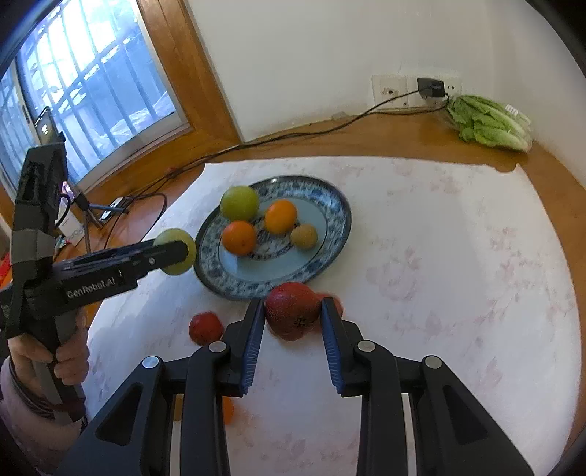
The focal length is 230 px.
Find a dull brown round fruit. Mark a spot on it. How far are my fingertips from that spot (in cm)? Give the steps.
Where the fingertips would meet: at (295, 308), depth: about 12.9 cm
Dull brown round fruit: at (304, 237), depth: about 20.3 cm
Ahead = object depth - fingertip depth = 20.3 - 12.9 = 7.4 cm
Right of the fingertips: about 0.8 cm
Down from the fingertips: about -4.4 cm
Total distance = sqrt(ahead^2 + right^2 + down^2) = sqrt(7.4^2 + 0.8^2 + (-4.4)^2) = 8.6 cm
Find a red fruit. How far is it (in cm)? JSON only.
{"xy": [206, 329], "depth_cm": 16.2}
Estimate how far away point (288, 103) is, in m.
0.433
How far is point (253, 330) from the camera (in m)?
0.090
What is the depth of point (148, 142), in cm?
52.4
